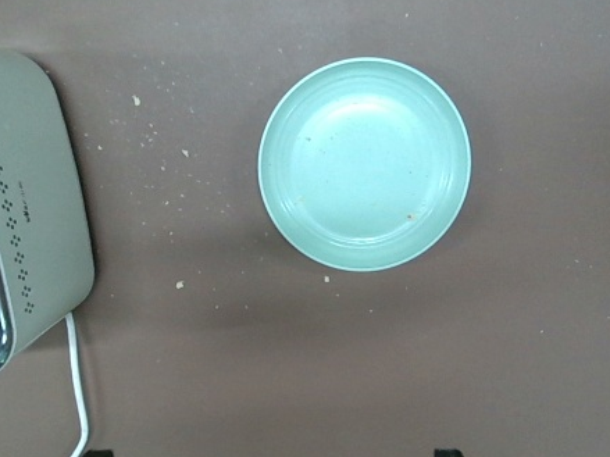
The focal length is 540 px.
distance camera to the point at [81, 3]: 50.0cm
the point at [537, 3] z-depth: 49.8cm
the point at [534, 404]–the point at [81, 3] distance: 61.4cm
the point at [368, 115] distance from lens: 51.4cm
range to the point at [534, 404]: 58.2cm
